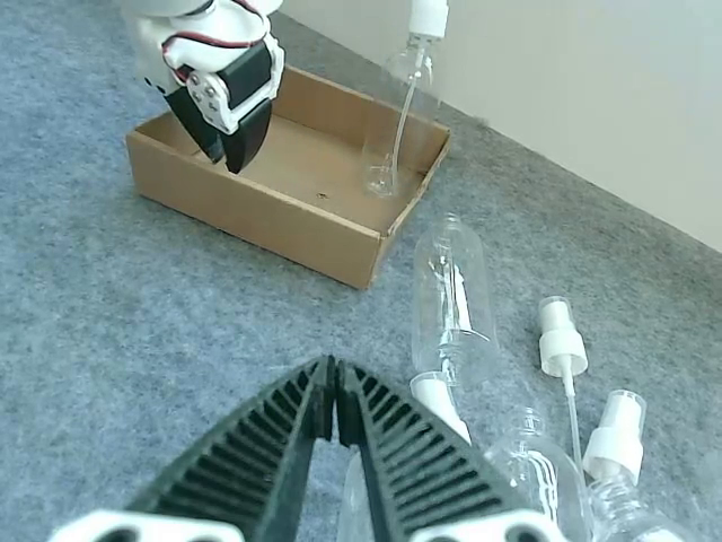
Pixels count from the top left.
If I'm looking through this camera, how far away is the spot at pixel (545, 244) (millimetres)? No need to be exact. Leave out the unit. 358
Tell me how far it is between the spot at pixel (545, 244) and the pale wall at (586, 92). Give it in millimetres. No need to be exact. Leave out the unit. 150
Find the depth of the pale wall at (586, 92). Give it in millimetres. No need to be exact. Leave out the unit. 416
